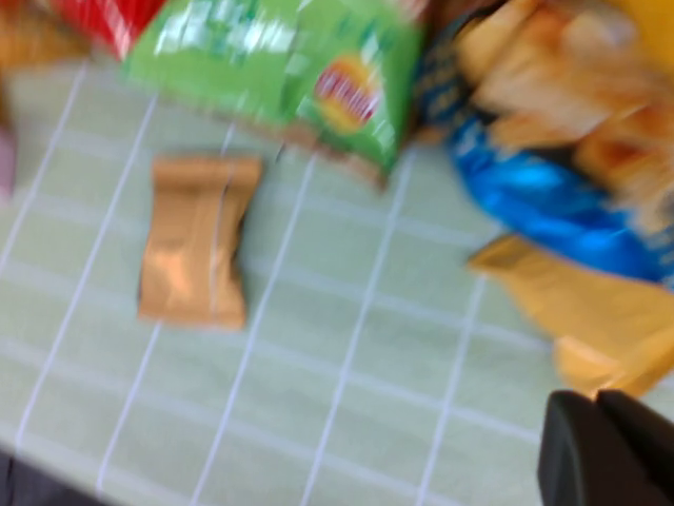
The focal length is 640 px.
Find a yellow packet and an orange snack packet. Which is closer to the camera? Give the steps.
Yellow packet: at (609, 324), depth ≈ 25.6 cm
Orange snack packet: at (191, 276), depth ≈ 29.7 cm
Compare the depths: 25.6 < 29.7
Answer: yellow packet
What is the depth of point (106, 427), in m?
0.305
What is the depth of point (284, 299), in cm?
30.6
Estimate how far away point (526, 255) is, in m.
0.276
